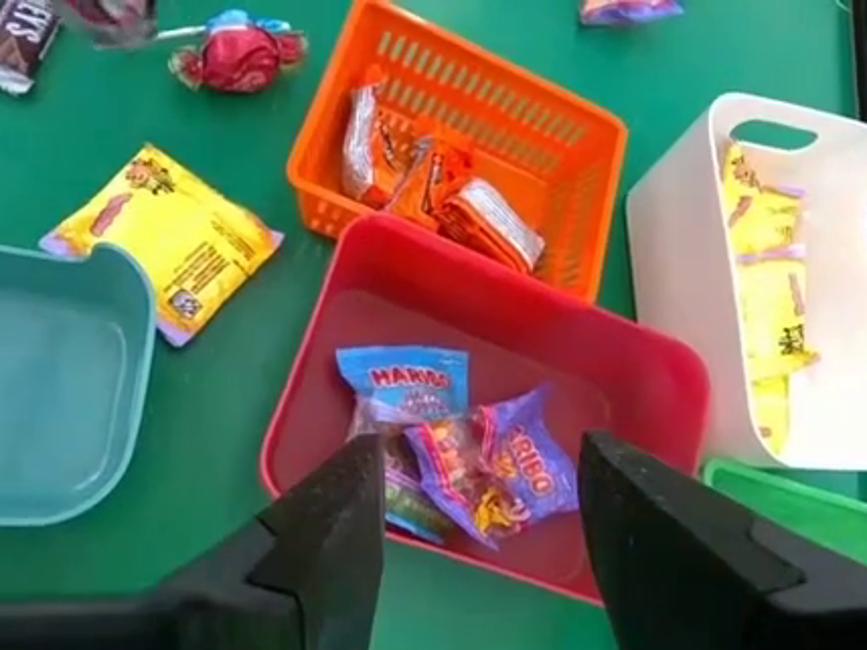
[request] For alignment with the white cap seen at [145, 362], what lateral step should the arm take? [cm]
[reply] no white cap visible
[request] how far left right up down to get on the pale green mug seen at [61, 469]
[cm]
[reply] can't see any pale green mug
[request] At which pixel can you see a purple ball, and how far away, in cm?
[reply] no purple ball in view
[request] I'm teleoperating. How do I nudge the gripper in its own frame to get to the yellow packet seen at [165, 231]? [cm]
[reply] left by 12.4 cm, up by 0.7 cm, forward by 20.3 cm
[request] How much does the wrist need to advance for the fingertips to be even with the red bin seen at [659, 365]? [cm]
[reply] 20.5 cm
